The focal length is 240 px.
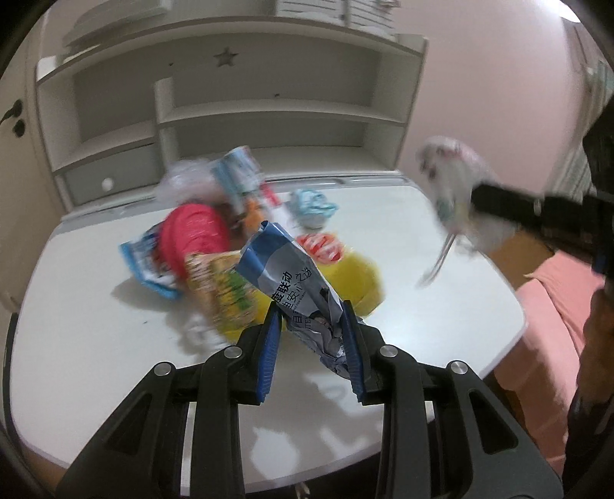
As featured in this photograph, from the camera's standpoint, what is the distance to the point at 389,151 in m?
0.504

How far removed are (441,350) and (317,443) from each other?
0.532 ft

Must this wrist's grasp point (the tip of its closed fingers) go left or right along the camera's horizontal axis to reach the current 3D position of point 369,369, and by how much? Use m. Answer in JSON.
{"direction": "right", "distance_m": 0.022}

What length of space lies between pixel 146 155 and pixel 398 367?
0.448m

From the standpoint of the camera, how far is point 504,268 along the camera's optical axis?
47.33 inches

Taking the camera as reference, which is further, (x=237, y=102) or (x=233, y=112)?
(x=237, y=102)

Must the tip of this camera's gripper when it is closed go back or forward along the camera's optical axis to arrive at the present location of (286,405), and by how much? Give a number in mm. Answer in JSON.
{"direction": "forward", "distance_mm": 35}

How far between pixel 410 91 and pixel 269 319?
0.518 meters

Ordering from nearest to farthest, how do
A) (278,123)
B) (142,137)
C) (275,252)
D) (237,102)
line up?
(275,252), (142,137), (237,102), (278,123)

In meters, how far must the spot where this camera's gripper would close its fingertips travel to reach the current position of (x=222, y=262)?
0.088

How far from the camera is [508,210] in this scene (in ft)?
0.297

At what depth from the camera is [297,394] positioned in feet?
0.572

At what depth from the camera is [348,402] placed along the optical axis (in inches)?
6.79

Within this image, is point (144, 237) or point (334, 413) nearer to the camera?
point (334, 413)

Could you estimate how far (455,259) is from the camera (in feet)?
1.050

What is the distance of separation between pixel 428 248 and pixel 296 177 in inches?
10.39

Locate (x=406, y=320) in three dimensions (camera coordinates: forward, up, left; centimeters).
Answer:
(23.8, -7.9, -10.9)

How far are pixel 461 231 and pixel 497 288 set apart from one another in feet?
0.914

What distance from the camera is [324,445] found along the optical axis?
0.143m

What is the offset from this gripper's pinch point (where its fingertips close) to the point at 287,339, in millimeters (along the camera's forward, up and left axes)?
(81, -50, 19)

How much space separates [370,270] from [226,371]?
143mm

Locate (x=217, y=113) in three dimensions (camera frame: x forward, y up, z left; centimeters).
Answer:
(31.3, 21.7, 14.6)

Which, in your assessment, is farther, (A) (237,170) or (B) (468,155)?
(A) (237,170)

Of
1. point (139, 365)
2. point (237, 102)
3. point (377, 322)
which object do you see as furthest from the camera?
point (237, 102)

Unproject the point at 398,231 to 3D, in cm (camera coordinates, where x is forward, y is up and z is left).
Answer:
(34.9, 2.8, -14.0)

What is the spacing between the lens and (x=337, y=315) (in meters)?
0.113

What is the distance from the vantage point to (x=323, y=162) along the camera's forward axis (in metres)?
0.491
